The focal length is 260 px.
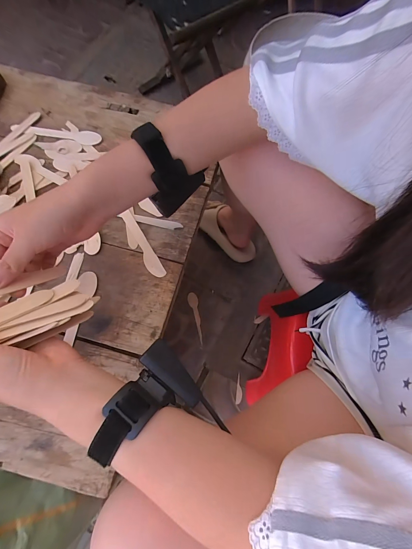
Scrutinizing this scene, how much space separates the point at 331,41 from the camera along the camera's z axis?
7.88 inches

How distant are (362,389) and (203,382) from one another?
468 millimetres

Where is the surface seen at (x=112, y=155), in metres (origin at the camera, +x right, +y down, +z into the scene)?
(-0.087, -0.110, 0.243)

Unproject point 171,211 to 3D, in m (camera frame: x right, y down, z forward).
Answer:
(-0.044, -0.080, 0.334)

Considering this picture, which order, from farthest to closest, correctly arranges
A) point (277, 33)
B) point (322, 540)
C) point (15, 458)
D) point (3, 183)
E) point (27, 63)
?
point (27, 63), point (277, 33), point (3, 183), point (15, 458), point (322, 540)

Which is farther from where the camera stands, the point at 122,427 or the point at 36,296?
the point at 36,296

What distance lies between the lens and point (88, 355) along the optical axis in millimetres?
344

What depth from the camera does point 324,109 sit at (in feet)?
0.747

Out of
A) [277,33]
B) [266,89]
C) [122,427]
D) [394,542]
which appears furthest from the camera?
[277,33]

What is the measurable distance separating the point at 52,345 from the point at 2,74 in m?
0.566

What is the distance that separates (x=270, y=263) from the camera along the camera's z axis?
81.8cm

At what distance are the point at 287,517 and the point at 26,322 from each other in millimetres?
251

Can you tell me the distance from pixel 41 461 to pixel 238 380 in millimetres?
494

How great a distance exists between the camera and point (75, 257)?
386 mm

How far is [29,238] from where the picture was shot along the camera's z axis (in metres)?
0.238

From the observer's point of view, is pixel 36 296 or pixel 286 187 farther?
pixel 286 187

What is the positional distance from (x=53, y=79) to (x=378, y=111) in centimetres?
56.8

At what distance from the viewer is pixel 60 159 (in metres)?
0.426

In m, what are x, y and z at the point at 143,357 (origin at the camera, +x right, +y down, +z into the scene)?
(-0.059, 0.079, 0.251)

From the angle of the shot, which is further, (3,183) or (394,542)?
(3,183)

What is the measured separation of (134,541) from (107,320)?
0.736 feet

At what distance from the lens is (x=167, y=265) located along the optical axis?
37.9 cm

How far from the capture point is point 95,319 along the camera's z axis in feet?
1.176
